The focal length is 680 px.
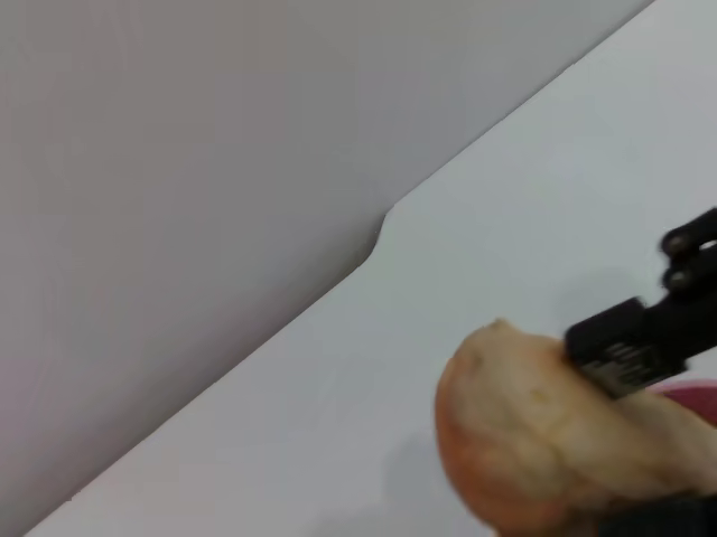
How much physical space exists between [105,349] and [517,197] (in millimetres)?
284

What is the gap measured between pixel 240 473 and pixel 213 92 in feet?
0.656

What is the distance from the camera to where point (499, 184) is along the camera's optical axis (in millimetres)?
486

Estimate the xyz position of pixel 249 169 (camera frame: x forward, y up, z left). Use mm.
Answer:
(376, 56, 56)

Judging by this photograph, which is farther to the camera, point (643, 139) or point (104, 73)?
point (643, 139)

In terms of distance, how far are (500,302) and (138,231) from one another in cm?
21.3

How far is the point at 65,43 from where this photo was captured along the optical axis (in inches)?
10.76

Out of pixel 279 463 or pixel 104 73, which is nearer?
pixel 104 73

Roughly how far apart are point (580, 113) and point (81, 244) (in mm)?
376

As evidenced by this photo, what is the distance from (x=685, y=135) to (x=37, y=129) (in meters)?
0.416

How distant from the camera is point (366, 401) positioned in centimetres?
38.5

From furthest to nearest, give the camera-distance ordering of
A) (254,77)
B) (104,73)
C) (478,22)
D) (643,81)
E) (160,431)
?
(643,81)
(478,22)
(160,431)
(254,77)
(104,73)

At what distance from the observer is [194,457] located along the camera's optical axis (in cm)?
38.1

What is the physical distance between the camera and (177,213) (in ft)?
1.168

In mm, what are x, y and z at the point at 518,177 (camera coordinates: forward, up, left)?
(487, 67, -119)

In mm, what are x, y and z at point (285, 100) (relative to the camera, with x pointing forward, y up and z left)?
(369, 93, 36)

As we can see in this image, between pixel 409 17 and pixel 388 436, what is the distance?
0.797 feet

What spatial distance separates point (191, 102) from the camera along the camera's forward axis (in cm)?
32.8

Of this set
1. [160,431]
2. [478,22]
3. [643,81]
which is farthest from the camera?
[643,81]

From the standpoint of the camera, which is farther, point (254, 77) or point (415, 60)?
point (415, 60)

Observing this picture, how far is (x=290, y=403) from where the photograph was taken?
1.291 ft

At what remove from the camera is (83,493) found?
1.238ft

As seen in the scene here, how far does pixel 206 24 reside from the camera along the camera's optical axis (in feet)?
1.029
